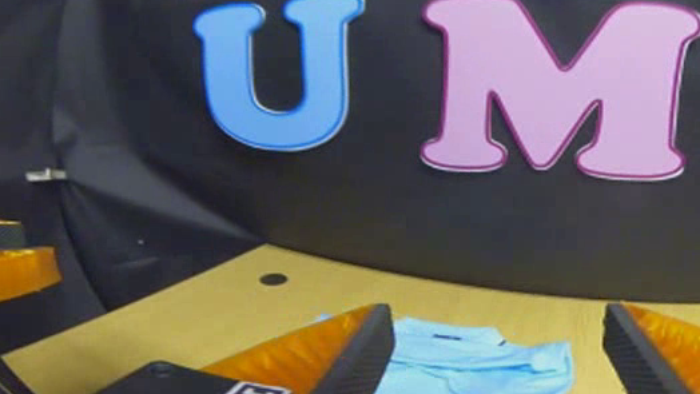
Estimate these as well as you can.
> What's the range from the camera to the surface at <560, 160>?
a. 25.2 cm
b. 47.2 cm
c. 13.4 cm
b. 47.2 cm
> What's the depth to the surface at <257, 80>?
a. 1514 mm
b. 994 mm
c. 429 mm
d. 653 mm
d. 653 mm
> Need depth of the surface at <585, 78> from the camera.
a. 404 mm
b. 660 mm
a. 404 mm
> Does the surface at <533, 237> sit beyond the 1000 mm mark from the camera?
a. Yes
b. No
b. No
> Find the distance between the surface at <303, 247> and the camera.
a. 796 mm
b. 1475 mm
a. 796 mm
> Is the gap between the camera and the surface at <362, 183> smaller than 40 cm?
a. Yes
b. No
b. No
